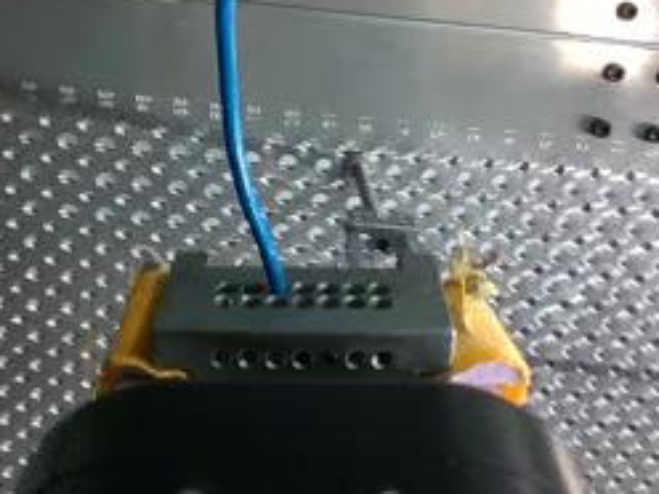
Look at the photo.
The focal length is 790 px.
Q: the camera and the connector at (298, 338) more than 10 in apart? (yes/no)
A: No
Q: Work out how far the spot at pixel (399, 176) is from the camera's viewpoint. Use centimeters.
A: 44.7 cm
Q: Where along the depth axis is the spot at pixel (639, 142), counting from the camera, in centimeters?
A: 44.5 cm
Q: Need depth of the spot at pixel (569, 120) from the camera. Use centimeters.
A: 43.9 cm
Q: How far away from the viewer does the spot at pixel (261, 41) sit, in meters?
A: 0.415 m
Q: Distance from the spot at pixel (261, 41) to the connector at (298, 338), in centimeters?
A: 32.7 cm
